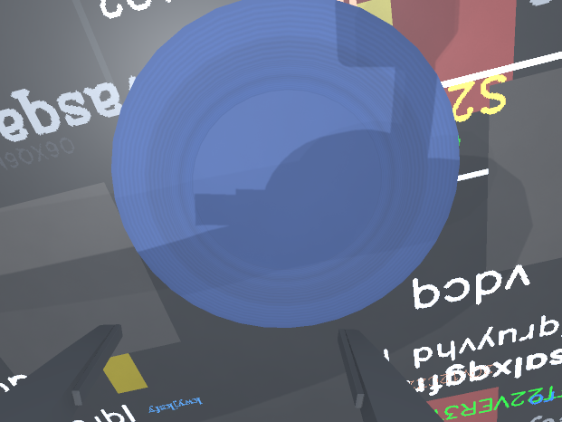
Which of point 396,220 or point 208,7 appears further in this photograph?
point 396,220

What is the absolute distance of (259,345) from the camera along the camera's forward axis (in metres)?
0.276

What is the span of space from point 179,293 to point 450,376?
0.256 meters

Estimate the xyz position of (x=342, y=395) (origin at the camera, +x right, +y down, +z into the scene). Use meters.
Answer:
(0.057, 0.171, 0.305)

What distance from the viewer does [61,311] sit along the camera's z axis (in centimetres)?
25.2

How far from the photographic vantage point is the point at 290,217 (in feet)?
0.742

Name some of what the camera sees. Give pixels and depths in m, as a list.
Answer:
- plate [285, 160]: 0.210 m

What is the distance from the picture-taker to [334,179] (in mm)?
217

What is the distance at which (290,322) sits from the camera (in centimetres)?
25.0

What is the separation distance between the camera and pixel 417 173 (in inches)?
8.29

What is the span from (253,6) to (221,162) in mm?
88

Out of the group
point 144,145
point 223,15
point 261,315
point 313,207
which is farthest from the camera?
point 261,315

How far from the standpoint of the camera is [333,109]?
0.199 metres

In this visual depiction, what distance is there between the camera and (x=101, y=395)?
290 mm

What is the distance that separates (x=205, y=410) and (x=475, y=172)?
0.997ft

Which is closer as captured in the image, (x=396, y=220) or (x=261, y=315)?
(x=396, y=220)

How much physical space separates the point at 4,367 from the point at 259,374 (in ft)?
0.697

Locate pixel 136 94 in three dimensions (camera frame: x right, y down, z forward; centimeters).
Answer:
(-8.0, -6.4, 18.1)
